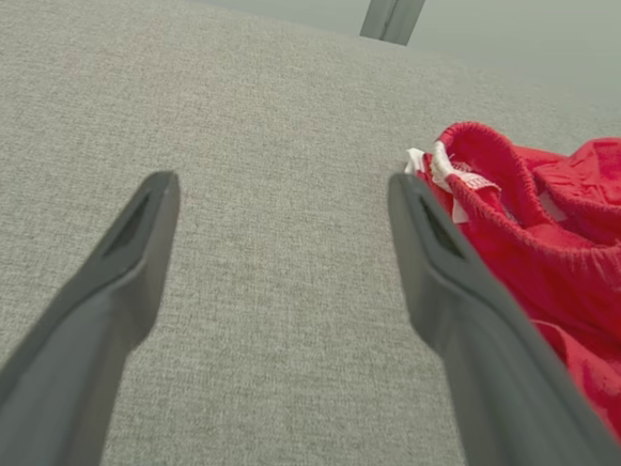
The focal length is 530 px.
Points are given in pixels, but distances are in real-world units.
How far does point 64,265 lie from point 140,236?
130mm

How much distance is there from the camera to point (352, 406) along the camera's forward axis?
19.3 centimetres

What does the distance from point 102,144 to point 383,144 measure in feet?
0.515

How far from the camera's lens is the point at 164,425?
0.172m

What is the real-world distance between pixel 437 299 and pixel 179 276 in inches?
5.78

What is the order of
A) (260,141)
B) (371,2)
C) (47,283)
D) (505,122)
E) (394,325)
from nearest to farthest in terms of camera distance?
1. (47,283)
2. (394,325)
3. (260,141)
4. (505,122)
5. (371,2)

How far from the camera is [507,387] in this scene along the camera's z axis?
66mm

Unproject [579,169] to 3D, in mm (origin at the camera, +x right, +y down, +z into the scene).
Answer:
(127, -31, 250)

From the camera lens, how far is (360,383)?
0.656 feet

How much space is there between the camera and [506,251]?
8.59 inches

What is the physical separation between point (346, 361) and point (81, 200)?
0.424ft

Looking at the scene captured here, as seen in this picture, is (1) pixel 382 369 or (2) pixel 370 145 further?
(2) pixel 370 145

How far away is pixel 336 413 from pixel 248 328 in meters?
0.043

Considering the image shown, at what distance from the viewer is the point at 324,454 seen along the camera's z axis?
0.594ft

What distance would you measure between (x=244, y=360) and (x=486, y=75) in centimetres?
34.3

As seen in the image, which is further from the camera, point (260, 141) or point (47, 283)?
point (260, 141)

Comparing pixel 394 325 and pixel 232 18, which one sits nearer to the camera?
pixel 394 325

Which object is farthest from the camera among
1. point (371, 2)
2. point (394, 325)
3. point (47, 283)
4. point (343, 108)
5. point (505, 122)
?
point (371, 2)

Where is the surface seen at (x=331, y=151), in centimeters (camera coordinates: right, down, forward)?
(1.3, -4.6, 28.6)

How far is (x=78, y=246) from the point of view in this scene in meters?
0.203

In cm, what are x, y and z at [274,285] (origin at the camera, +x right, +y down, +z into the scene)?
(-1.5, 2.1, 21.7)

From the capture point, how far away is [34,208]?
0.209 meters

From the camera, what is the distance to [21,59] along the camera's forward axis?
278 millimetres
